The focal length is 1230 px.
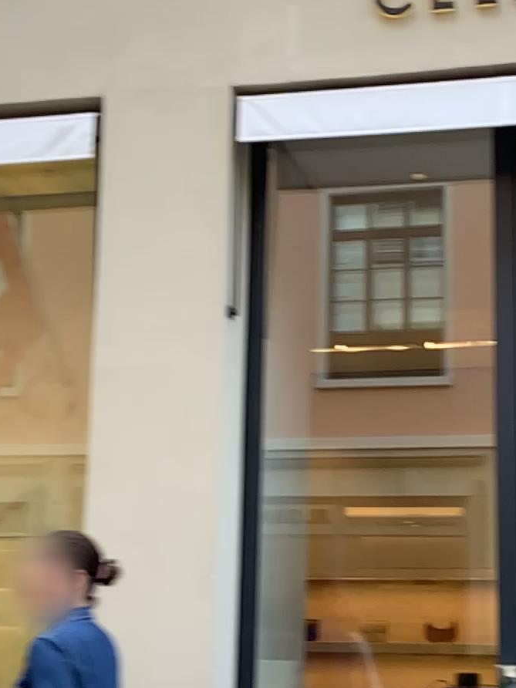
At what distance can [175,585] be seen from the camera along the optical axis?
4641mm

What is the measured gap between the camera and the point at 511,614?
14.9 feet

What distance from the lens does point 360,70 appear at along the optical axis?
16.1 ft

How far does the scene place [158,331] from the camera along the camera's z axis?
488cm

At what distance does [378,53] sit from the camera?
16.3 ft

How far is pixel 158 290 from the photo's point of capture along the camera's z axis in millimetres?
4929

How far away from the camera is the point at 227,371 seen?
480 cm

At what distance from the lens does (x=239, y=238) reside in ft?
16.3

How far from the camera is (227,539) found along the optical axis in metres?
4.64
